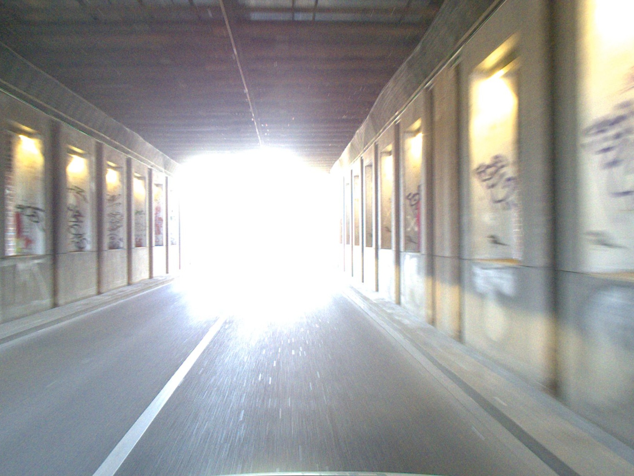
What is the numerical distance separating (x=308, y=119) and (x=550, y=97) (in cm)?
1185

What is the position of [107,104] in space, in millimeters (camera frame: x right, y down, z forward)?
(-5051, -3050, 15278)

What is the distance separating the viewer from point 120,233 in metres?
18.9

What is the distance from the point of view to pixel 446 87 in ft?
31.5

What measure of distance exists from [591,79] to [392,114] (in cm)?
990

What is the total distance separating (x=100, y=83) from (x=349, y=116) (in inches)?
279

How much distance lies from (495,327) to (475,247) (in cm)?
120

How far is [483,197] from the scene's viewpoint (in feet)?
27.4

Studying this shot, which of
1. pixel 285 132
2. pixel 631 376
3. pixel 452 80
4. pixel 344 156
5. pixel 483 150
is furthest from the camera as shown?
pixel 344 156

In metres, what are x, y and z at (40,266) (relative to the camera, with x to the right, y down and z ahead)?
(-5.41, 0.53, 12.41)

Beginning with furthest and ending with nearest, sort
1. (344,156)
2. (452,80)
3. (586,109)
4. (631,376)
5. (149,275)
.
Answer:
(344,156), (149,275), (452,80), (586,109), (631,376)

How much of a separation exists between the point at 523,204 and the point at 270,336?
4579 millimetres

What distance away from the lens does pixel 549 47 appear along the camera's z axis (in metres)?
6.22

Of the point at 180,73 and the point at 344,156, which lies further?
the point at 344,156

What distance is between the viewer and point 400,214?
14.1 meters

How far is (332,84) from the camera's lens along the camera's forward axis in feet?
43.9

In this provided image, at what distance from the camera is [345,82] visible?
1345 cm

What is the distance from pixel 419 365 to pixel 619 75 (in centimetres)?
396

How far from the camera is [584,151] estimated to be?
5.25m

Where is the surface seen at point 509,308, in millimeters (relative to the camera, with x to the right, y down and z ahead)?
(2062, 717, 6904)

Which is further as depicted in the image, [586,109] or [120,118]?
[120,118]

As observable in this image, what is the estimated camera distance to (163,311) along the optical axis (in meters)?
13.2

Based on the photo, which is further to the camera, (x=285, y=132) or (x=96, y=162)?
(x=285, y=132)
